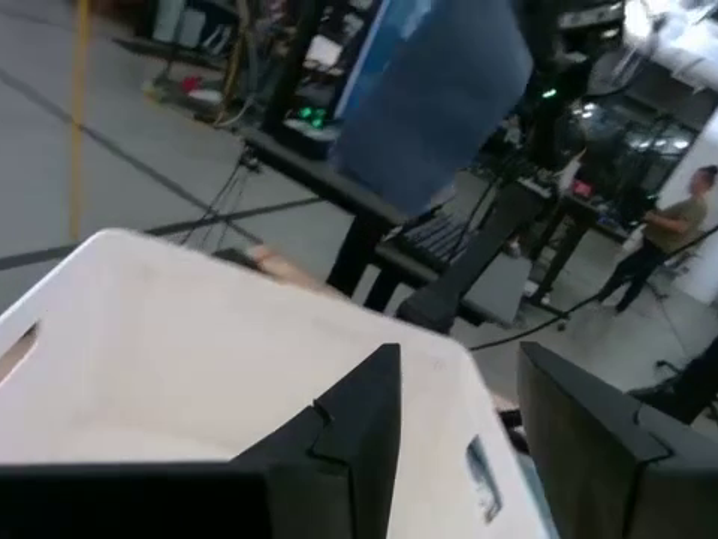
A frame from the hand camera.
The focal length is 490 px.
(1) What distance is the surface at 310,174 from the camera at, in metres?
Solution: 1.150
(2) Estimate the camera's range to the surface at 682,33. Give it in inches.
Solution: 175.3
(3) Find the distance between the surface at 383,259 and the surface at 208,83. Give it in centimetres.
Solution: 493.8
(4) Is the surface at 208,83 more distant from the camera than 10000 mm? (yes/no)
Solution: no
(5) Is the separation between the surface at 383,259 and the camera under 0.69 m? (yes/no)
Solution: no
